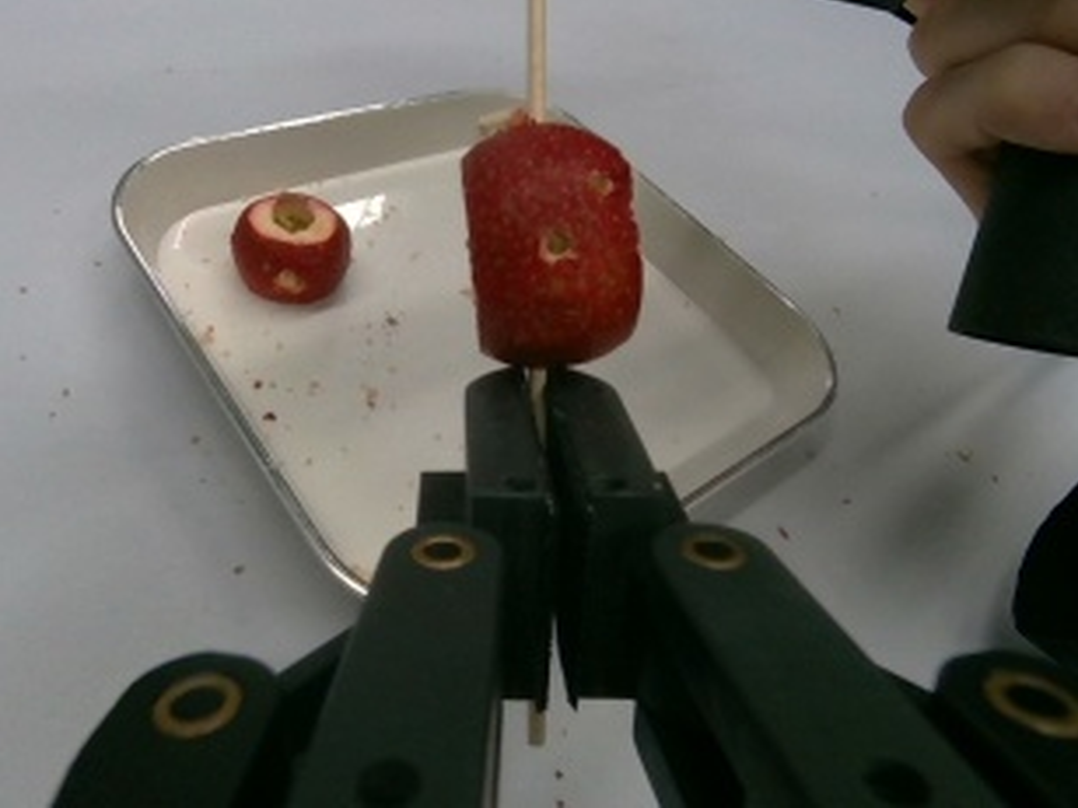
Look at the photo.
Set the gripper width for the fruit at (292,236): how wide is it?
(a) 0.017 metres (b) 0.028 metres
(b) 0.028 metres
Compute the depth of the metal tray at (337,376) in camera coordinates.
(a) 0.049 metres (b) 0.351 metres (c) 0.182 metres (d) 0.094 metres
(c) 0.182 metres
So how far is the metal tray at (337,376) from the fruit at (292,236)?
(a) 0.036 metres (b) 0.017 metres
(a) 0.036 metres
Looking at this photo, what's the depth of the fruit at (292,236)?
(a) 0.184 metres (b) 0.083 metres (c) 0.123 metres (d) 0.276 metres
(a) 0.184 metres
